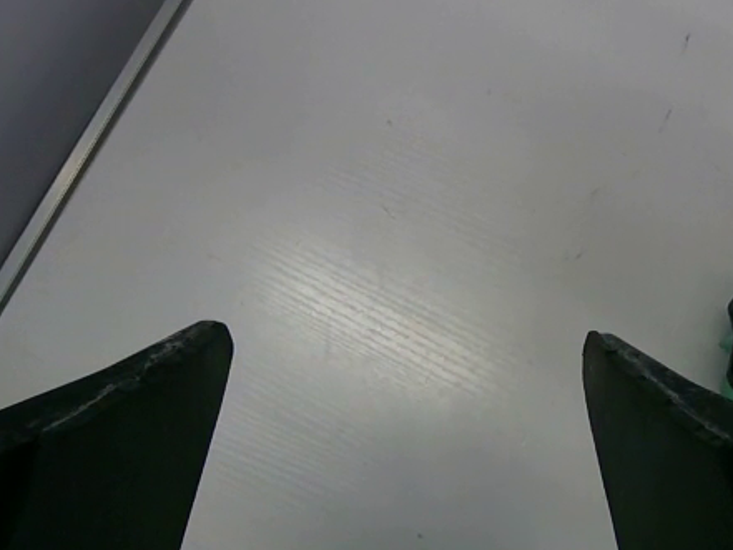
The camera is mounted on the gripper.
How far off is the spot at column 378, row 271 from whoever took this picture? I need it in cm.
Approximately 38.0 cm.

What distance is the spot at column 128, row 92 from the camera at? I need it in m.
Maybe 0.417 m.

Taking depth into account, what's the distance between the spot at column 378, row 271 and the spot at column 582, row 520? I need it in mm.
Roughly 178 mm.

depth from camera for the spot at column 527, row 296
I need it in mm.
It's roughly 370 mm from the lens.

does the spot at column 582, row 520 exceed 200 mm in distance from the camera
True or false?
True.

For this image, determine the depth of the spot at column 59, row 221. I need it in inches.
Around 15.8 in.

